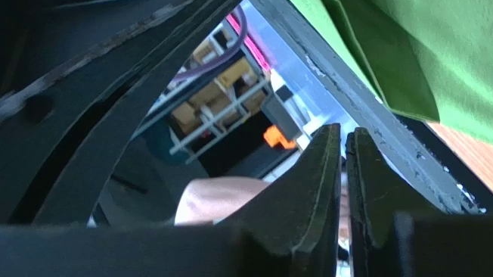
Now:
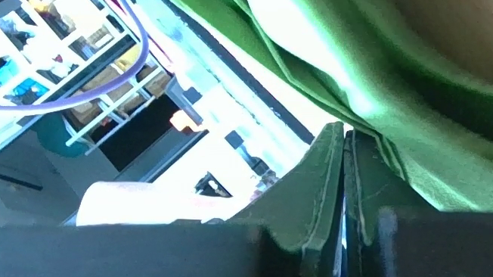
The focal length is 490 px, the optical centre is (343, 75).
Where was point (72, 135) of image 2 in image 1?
[175, 143]
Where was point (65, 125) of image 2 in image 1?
[170, 134]
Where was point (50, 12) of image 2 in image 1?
hidden
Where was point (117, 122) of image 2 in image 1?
[216, 135]
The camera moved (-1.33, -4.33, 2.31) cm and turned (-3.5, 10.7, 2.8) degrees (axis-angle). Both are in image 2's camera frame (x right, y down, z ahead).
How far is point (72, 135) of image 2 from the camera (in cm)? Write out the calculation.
Same point in image 1: (175, 143)
Lens distortion: small
With the camera's turn undone = (175, 143) rotated by (3.5, -10.7, -2.8) degrees = (69, 128)
Shift in y = 128 - 135 = -7 px, too small to triangulate
Depth ≈ 481.2 cm
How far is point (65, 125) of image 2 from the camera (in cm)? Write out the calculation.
Same point in image 1: (170, 134)
Lens distortion: small
With the camera's turn undone = (170, 134) rotated by (3.5, -10.7, -2.8) degrees = (63, 119)
Shift in y = 119 - 125 = -6 px, too small to triangulate
Depth ≈ 482.4 cm
